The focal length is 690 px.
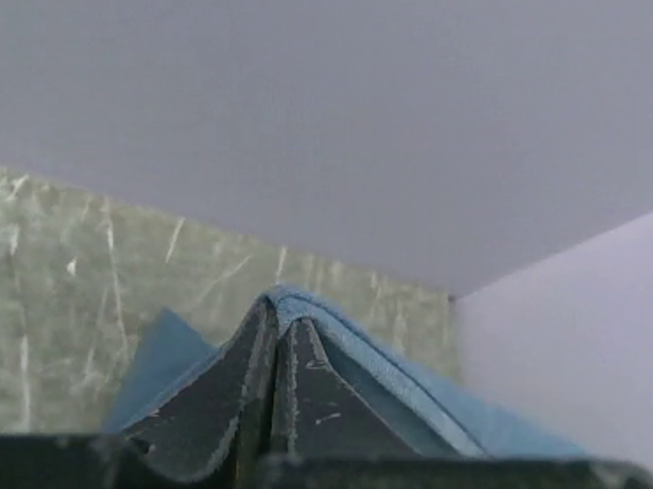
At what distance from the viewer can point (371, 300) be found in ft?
3.160

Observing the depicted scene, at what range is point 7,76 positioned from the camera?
0.563 m

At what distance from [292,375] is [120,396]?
1.953ft

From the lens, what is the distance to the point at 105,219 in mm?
724

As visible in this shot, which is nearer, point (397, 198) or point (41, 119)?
point (41, 119)

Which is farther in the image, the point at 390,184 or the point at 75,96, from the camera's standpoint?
the point at 390,184

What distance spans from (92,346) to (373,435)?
0.623 m

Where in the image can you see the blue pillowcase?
[456, 403]

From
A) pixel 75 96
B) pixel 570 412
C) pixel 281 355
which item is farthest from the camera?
pixel 570 412

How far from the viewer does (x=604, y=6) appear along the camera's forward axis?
22.02 inches

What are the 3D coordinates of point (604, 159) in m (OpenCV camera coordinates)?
(0.311, -0.095, 0.778)

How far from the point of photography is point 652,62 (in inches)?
24.84

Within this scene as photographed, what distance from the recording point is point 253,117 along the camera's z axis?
64.4 cm

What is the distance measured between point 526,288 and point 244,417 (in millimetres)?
990

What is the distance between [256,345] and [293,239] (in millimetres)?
758

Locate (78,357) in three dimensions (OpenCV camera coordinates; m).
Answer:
(-0.233, 0.106, 0.642)

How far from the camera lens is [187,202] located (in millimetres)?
768

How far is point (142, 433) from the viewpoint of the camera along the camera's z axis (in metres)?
0.080
